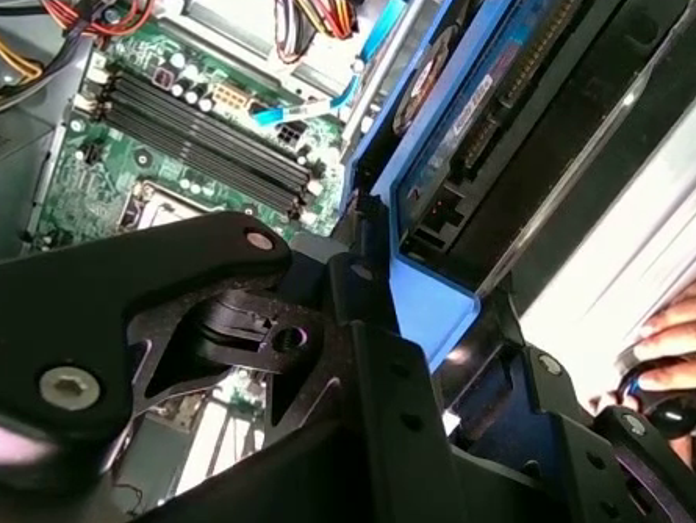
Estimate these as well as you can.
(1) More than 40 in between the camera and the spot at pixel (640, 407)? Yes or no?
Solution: No
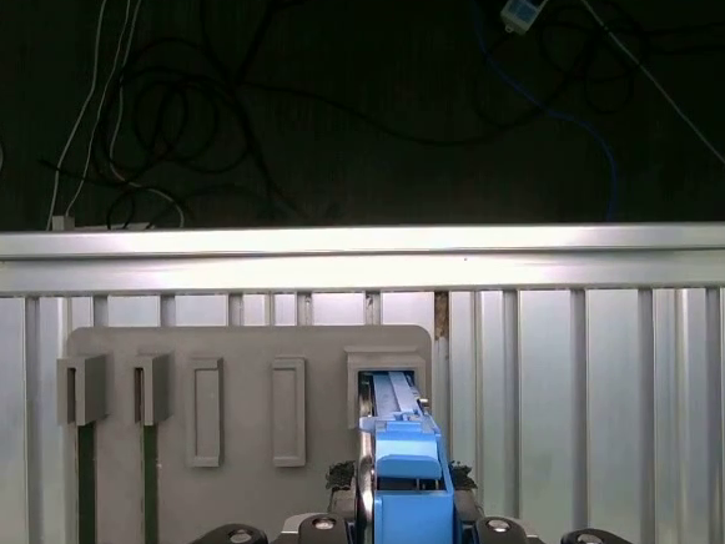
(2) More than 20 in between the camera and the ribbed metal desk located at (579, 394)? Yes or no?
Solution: No
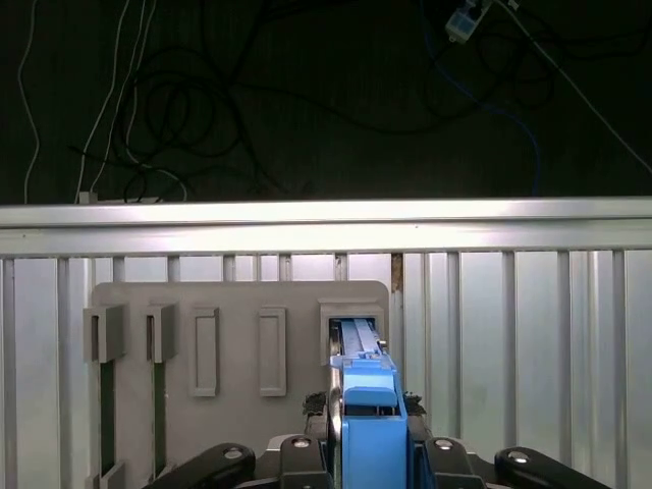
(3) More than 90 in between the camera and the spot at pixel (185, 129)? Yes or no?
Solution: No
